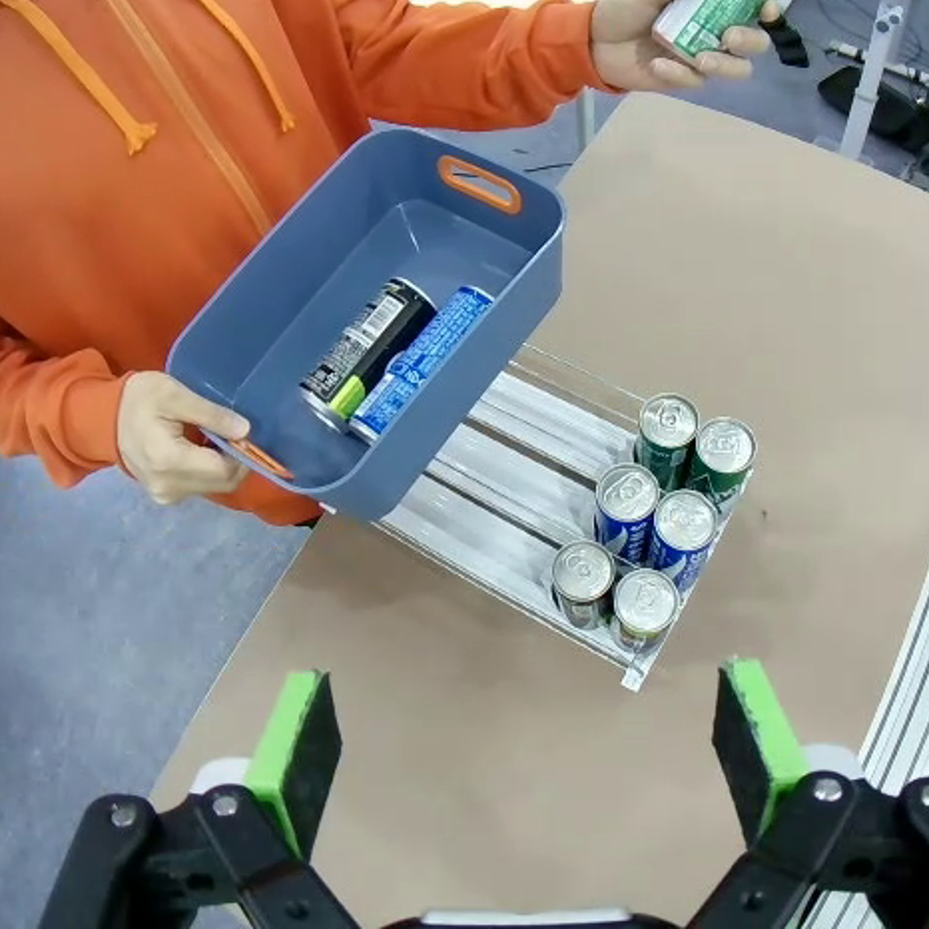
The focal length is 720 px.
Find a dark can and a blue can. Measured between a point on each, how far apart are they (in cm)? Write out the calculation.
Dark can: at (628, 491), depth ~ 57.6 cm
Blue can: at (686, 521), depth ~ 56.1 cm
Offset in the image plane ~ 5.1 cm
Depth offset = 57.6 - 56.1 = 1.5 cm
Straight-line distance = sqrt(offset in the image plane**2 + depth offset**2) = sqrt(5.1**2 + 1.5**2) = 5.3 cm
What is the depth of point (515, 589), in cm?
68.8
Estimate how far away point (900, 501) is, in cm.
69.4
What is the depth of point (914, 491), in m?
0.70
